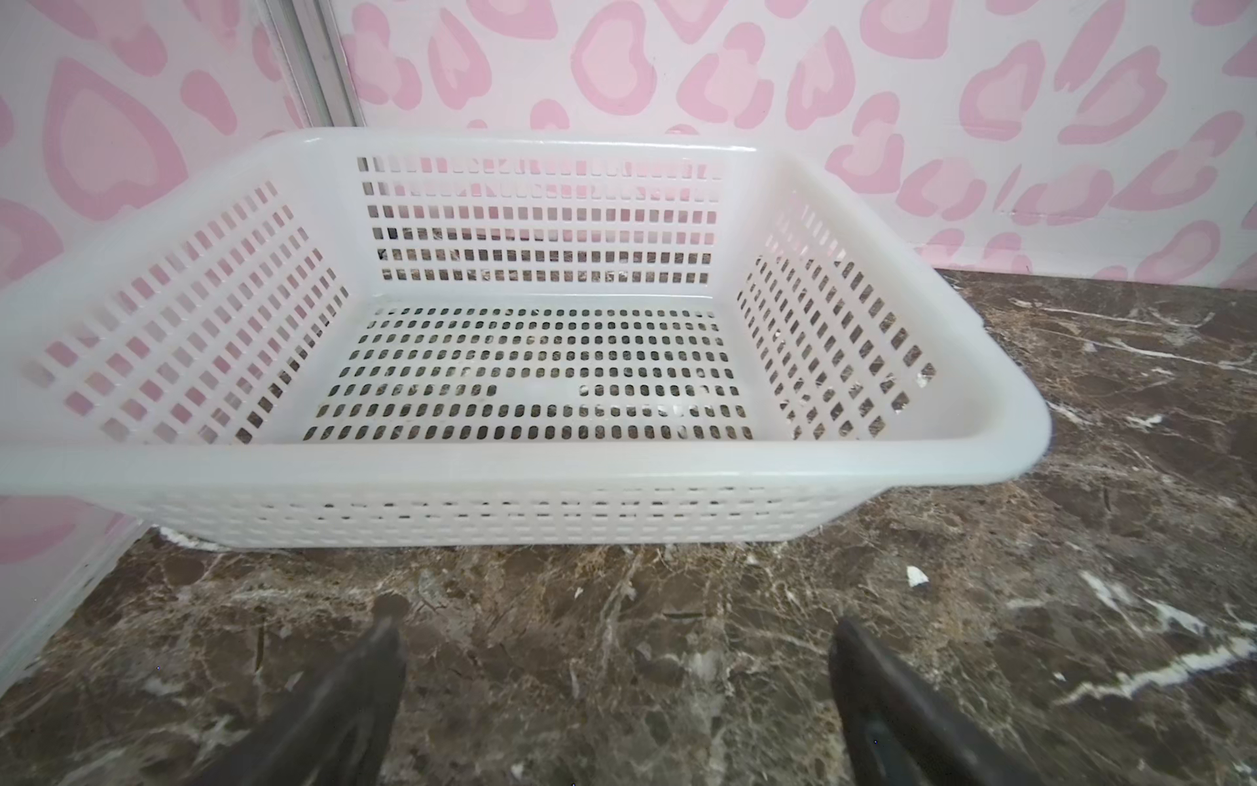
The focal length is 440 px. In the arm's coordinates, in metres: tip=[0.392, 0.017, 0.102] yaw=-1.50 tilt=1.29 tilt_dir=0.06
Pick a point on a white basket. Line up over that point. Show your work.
White basket: at (403, 339)
Spot straight below the gripper: (599, 750)
Gap right in the picture: about -0.137 m
Gap up in the picture: about 0.215 m
Picture right, in the arm's axes = (cos(yaw), sin(yaw)) = (cos(-1.50), sin(-1.50)) = (0.071, -0.997)
Picture up, in the arm's axes = (-sin(yaw), cos(yaw)) = (0.997, 0.071)
Move = gap right * picture right + gap up * picture up = -0.137 * (0.071, -0.997) + 0.215 * (0.997, 0.071) = (0.205, 0.152) m
Target = tip + move = (0.392, 0.017) + (0.205, 0.152) = (0.597, 0.169) m
Length of the move = sqrt(0.205^2 + 0.152^2) = 0.255 m
Lined up to begin with (within 0.02 m)? 0.255 >= 0.02, so no
